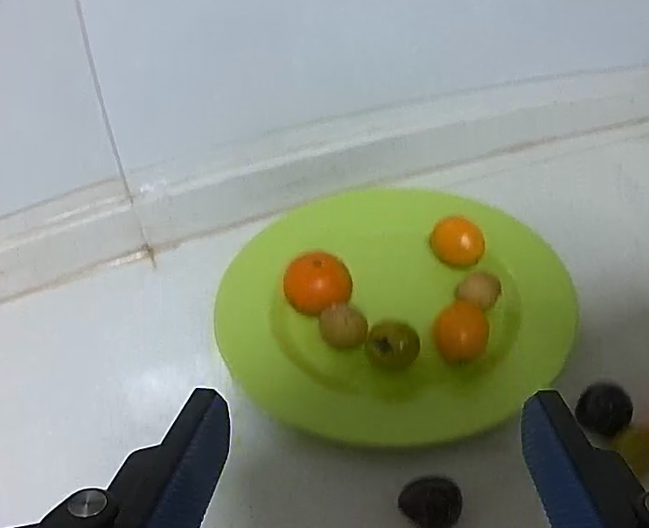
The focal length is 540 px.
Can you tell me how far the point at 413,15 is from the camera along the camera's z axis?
14.62 inches

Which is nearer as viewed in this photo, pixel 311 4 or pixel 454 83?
pixel 311 4

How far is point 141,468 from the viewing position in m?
0.087

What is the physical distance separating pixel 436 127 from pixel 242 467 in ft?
0.997

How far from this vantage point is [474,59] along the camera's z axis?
413 mm

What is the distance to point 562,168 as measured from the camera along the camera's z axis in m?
0.436

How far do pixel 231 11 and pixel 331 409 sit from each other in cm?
25.7

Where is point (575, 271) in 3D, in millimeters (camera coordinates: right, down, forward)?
(168, 5, 335)

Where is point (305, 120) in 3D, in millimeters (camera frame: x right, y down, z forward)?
(-15, -108, 396)

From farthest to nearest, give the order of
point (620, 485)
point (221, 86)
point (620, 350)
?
point (221, 86)
point (620, 350)
point (620, 485)

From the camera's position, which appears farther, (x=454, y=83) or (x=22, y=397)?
(x=454, y=83)

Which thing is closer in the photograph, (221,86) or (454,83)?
(221,86)

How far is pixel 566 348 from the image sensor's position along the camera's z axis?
10.37 inches

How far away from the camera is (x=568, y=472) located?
82mm

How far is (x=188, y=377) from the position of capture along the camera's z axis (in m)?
0.299

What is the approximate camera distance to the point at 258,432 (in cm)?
26.7

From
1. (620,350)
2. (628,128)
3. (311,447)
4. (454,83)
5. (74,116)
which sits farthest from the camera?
(628,128)

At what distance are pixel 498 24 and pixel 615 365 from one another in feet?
0.954

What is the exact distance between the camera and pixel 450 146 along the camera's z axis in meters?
0.439

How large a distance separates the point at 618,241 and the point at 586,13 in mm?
228

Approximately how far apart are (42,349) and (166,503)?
0.967 ft

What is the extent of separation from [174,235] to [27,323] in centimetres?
13.1

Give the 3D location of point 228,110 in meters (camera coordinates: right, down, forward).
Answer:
(-0.070, -0.109, 0.370)
